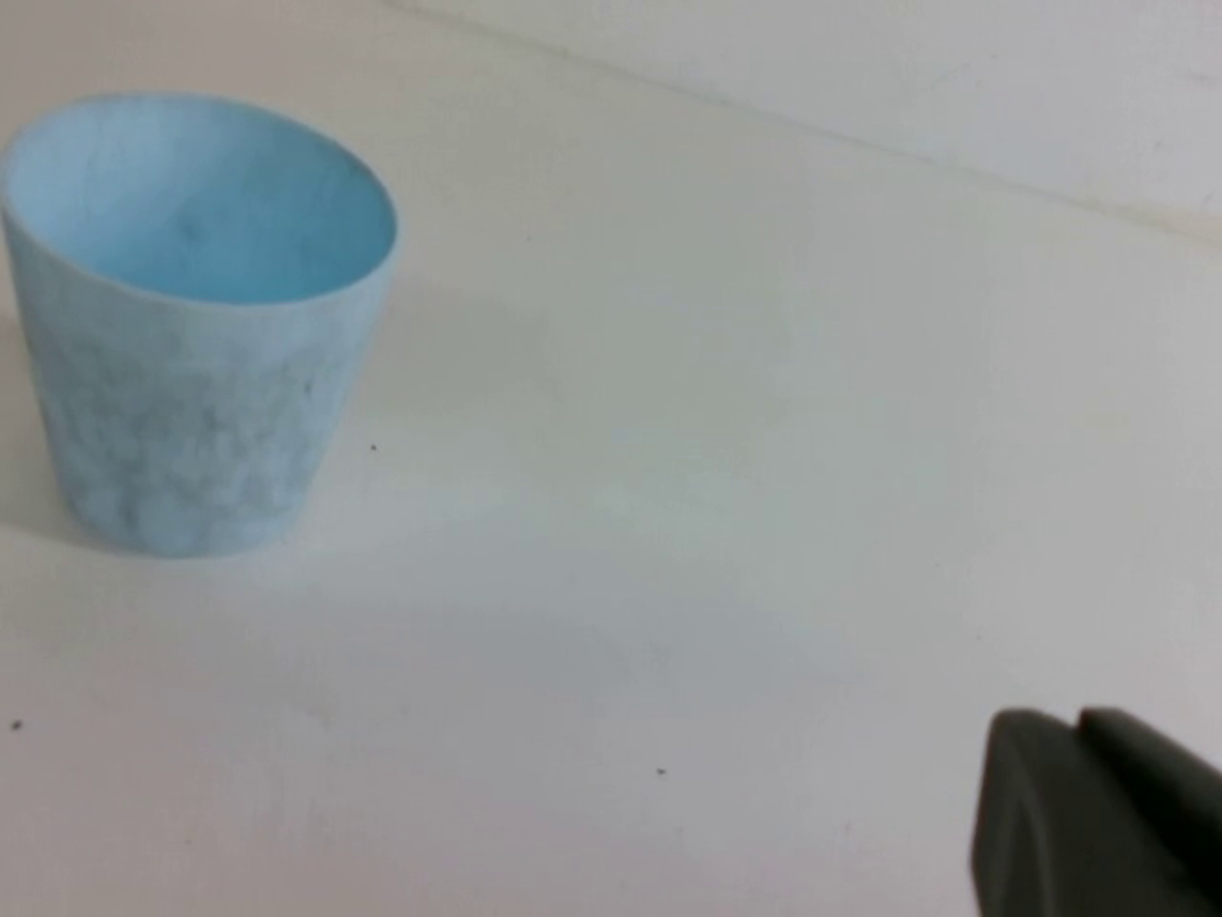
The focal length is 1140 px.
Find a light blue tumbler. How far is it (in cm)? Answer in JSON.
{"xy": [191, 325], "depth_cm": 21.0}
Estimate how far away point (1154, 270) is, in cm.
56.0
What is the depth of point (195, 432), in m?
0.236
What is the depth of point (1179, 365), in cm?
49.8
